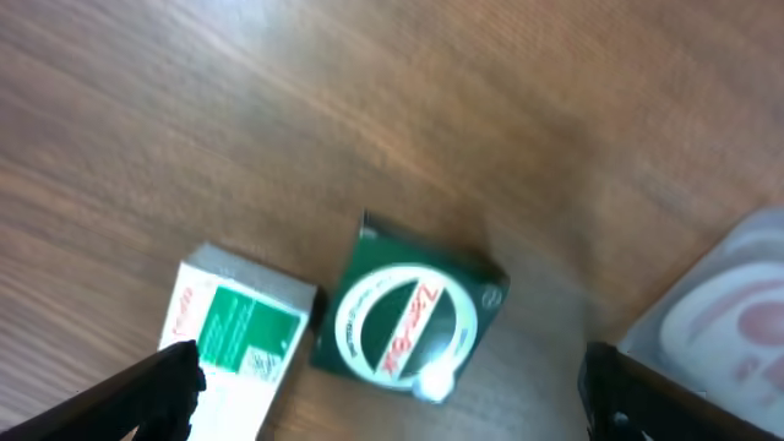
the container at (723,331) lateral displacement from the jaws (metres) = right 0.13
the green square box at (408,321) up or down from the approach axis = down
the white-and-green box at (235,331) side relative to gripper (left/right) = left
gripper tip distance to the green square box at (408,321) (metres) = 0.06
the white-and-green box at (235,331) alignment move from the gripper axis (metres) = left 0.06; down 0.03
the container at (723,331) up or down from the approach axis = down
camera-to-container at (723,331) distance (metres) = 0.15
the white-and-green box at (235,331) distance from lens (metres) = 0.15
